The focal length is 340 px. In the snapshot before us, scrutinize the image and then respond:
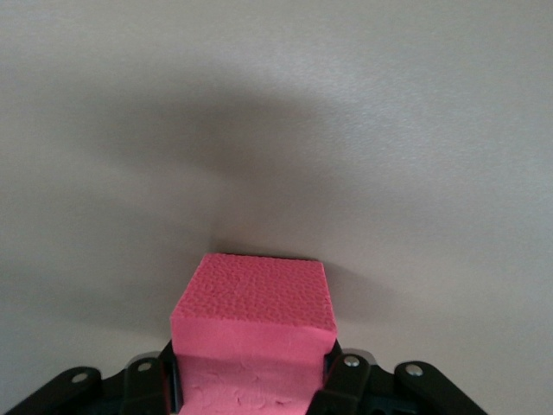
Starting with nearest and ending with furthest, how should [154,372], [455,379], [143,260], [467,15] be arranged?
[154,372] → [467,15] → [143,260] → [455,379]

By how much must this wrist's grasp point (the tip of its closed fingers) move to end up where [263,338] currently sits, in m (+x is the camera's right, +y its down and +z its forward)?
(0.005, -0.013, -0.044)

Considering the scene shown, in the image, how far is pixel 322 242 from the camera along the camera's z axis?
6.74 inches

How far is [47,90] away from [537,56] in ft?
0.73

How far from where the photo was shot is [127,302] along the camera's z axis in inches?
7.11

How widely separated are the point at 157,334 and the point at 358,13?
190 millimetres

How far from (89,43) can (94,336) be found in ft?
0.50

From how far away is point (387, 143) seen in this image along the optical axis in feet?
0.52

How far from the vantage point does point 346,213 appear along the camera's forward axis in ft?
0.55

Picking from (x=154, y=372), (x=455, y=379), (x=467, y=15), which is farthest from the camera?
(x=455, y=379)

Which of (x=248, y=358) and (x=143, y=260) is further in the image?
(x=143, y=260)

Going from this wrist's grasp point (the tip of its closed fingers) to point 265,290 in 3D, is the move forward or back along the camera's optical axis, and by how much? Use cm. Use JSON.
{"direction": "back", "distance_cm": 2.4}

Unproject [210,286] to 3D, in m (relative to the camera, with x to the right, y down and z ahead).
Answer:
(-0.028, 0.032, 0.139)

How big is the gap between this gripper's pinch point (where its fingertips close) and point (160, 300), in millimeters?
57

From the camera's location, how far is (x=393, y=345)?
188 millimetres

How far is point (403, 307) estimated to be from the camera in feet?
0.60

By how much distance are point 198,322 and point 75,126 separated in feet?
0.36

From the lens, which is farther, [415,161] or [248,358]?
[415,161]

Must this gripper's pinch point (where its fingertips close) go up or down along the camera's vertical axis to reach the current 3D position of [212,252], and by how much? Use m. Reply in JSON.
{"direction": "up", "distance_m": 0.038}

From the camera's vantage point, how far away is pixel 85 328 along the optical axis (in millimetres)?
185

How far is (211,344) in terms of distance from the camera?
121mm

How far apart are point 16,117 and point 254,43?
0.379 ft

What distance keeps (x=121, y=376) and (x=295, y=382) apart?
0.06 metres

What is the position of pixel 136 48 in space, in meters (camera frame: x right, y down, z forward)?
(-0.063, -0.071, 0.147)

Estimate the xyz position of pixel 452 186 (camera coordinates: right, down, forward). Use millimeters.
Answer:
(85, -11, 163)

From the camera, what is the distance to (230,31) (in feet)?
0.47
